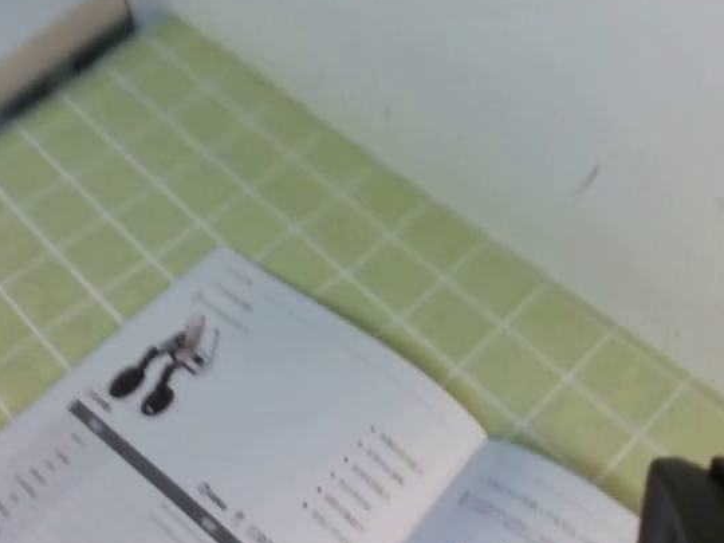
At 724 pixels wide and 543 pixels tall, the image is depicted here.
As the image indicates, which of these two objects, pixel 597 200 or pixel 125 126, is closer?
pixel 597 200

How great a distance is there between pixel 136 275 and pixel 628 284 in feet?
0.97

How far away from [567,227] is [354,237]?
13.7 cm

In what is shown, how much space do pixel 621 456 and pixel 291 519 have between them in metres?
0.18

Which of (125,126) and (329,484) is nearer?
(329,484)

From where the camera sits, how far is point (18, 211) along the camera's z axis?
1.785 ft

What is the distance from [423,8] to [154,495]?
11.25 inches

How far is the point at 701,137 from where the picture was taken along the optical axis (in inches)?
13.69

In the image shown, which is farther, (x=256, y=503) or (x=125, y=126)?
(x=125, y=126)

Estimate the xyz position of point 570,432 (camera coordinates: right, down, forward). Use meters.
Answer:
(0.114, 0.088, 0.439)

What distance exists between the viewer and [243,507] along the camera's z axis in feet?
1.35

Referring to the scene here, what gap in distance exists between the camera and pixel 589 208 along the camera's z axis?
43.1 centimetres

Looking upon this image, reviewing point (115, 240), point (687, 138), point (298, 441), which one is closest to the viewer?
point (687, 138)

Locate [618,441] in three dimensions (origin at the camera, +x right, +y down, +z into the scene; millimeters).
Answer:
(139, 92, 435)

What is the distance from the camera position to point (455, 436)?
43.2 centimetres

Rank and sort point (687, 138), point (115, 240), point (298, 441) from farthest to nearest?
point (115, 240) > point (298, 441) > point (687, 138)

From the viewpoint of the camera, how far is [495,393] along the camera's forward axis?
455 millimetres

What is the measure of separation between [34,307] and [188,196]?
11.9 centimetres

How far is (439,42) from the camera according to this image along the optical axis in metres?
0.43

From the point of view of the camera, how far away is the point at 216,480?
42.2 cm

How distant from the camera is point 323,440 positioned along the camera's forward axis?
432 millimetres

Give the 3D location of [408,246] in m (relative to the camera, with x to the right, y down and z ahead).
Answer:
(0.029, -0.016, 0.516)

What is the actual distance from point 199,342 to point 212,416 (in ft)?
0.17
